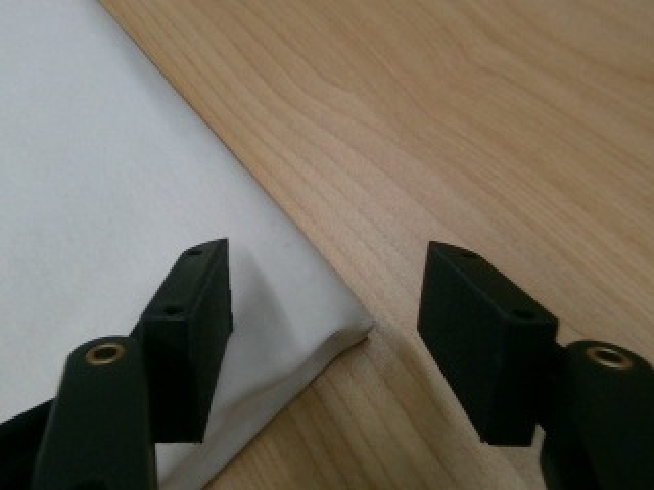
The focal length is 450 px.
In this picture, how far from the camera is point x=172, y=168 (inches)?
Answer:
5.8
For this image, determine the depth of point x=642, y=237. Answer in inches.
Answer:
5.4
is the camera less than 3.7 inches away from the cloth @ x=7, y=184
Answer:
nope
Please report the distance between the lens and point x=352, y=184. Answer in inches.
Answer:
5.6
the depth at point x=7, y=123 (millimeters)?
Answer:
160
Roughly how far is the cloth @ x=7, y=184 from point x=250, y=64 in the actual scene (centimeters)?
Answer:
10.0
